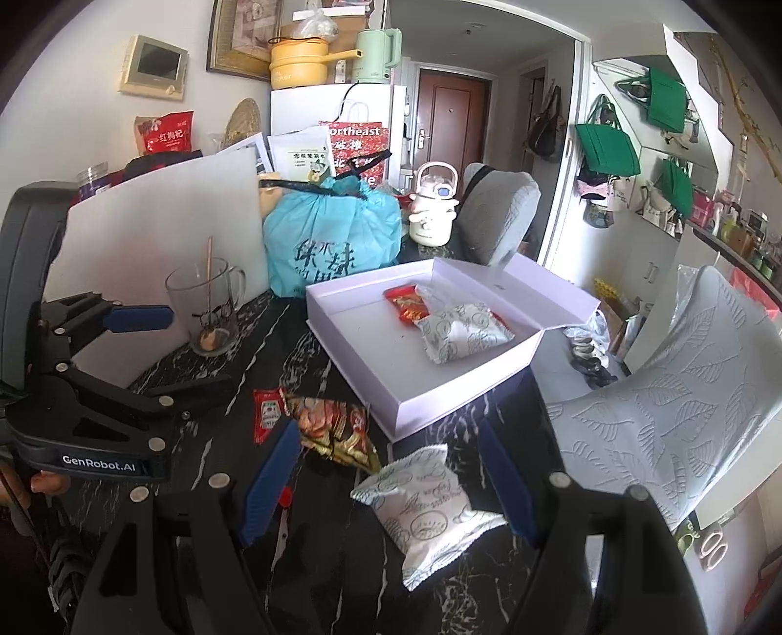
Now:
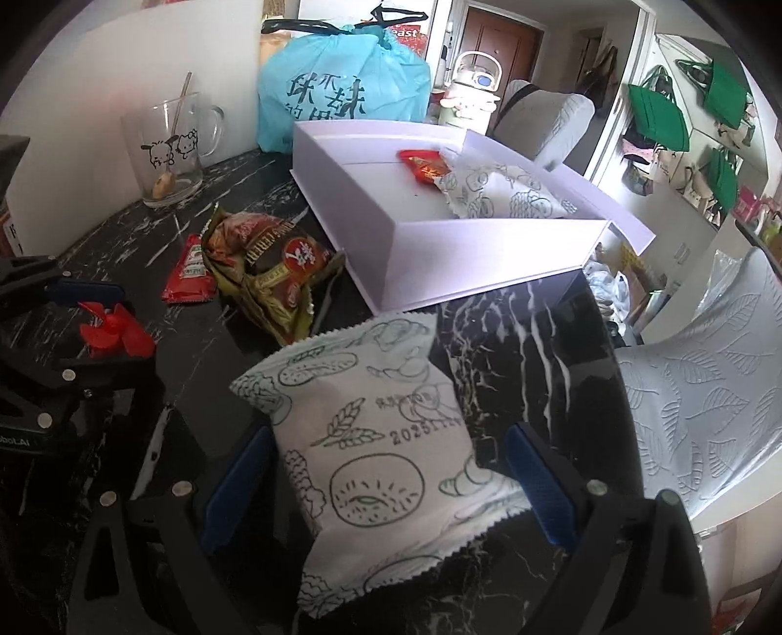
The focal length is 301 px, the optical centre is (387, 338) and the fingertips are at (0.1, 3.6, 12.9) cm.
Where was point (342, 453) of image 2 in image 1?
[413, 514]
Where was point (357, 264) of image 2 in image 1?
[376, 412]
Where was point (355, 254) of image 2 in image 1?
[374, 405]
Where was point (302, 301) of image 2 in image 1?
[368, 447]
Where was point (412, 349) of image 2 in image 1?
[436, 463]
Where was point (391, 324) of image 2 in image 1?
[424, 452]
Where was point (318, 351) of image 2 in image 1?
[391, 472]
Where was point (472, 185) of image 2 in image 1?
[441, 333]
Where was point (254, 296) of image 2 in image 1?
[345, 452]
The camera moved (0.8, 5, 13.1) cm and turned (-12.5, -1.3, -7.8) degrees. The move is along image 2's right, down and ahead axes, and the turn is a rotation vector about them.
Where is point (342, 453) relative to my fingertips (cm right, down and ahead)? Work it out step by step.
Same point in image 1: (413, 514)
Lens distortion: too large to triangulate
Depth: about 8.4 cm
Right of the camera: about -1.3 cm
Down from the camera: about 3.4 cm
Offset = (right, down, depth) - fingertips = (-1.3, 3.4, 8.4) - (0.1, 3.6, 12.9) = (-1.4, -0.2, -4.5) cm
If I closed now, would that point be between the fingertips? maybe
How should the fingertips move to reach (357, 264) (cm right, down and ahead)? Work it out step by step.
Same point in image 1: (376, 412)
Lens distortion: small
Corrected for the turn = (376, 412) rotated by (12.5, 1.3, 7.8) degrees = (378, 343)
Parallax in y = 343 - 264 = 79 px
Pixels from centre = 343 - 338 = 5 px
Depth = (focal length * move down - pixels from centre * move ahead) / parallax = (301 * 5 - 5 * 13.1) / 79 = (1505 - 65.5) / 79 = 1439.5 / 79 = 18.2 cm
Right of the camera = (x - centre x) * depth / focal length = (357 - 387) * 18.2 / 301 = -1.8 cm
Down from the camera = (y - centre y) * depth / focal length = (264 - 338) * 18.2 / 301 = -4.5 cm
Offset = (right, down, depth) - fingertips = (-1.8, -4.5, 18.2) - (0.1, 3.6, 12.9) = (-1.9, -8.1, 5.3) cm
If I closed now, would that point be between the fingertips? no
